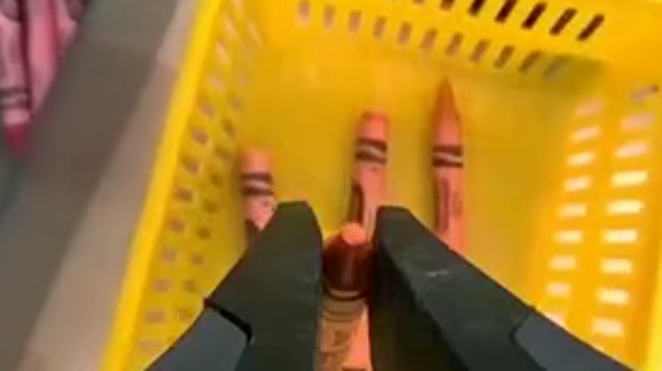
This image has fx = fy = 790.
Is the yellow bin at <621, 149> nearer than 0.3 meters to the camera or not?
Yep.
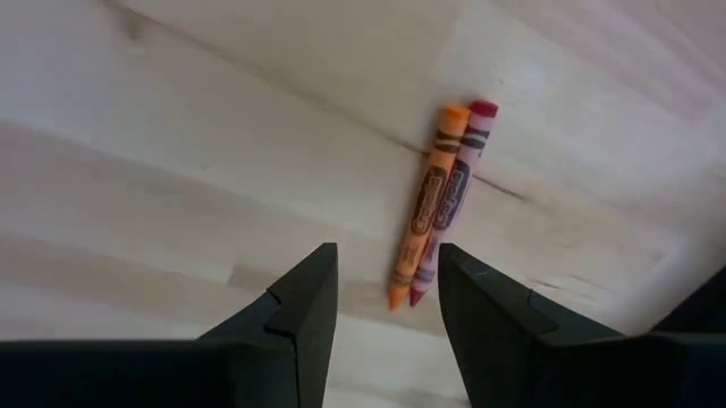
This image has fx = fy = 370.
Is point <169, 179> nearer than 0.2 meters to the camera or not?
Yep.
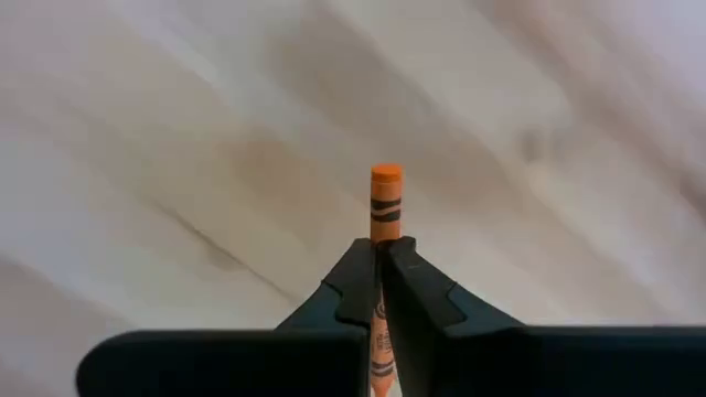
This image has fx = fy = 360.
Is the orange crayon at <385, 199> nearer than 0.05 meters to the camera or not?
Nope.
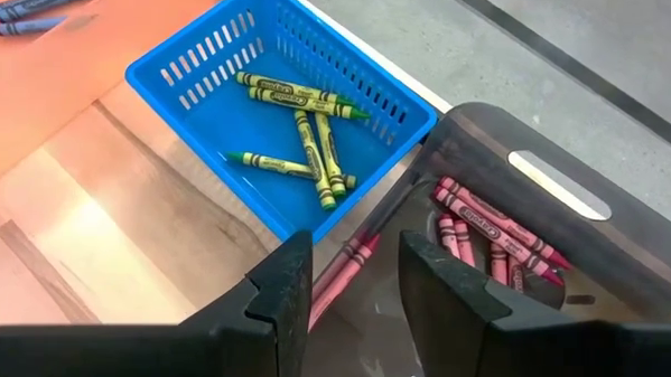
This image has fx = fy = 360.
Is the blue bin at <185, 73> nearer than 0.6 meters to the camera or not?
Yep.
